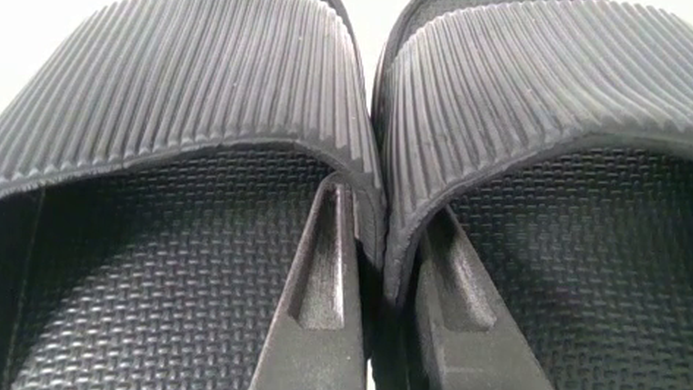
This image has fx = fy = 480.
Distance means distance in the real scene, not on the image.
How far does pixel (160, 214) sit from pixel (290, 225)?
3.0cm.
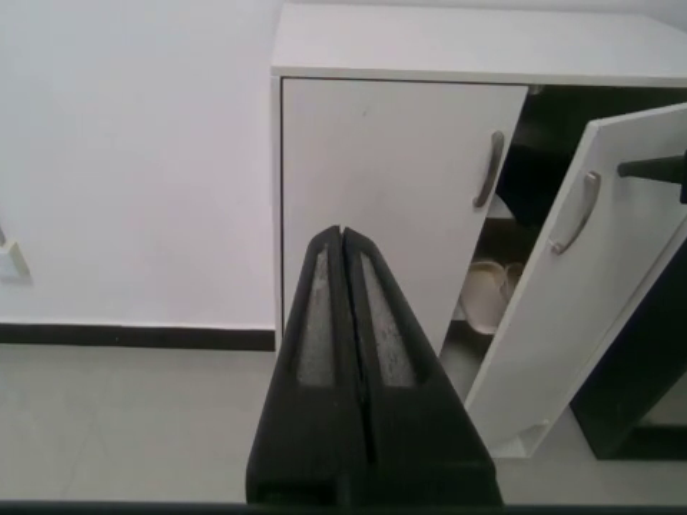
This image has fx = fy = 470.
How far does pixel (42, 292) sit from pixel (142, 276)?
26.4cm.
